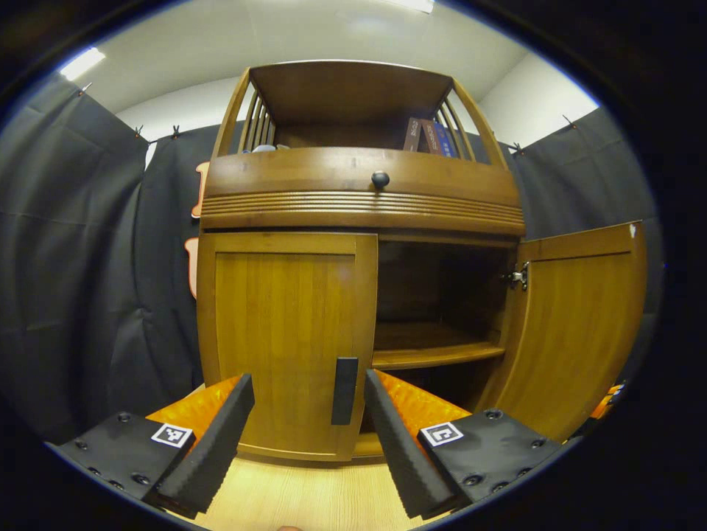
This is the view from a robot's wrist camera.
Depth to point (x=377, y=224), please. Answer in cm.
about 10.3 cm
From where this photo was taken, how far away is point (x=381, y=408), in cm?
about 9.2 cm
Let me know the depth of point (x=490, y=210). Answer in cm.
about 11.0 cm
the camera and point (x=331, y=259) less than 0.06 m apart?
no
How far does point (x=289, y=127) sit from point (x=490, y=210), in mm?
about 228 mm
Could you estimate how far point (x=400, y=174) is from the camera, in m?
about 0.105 m
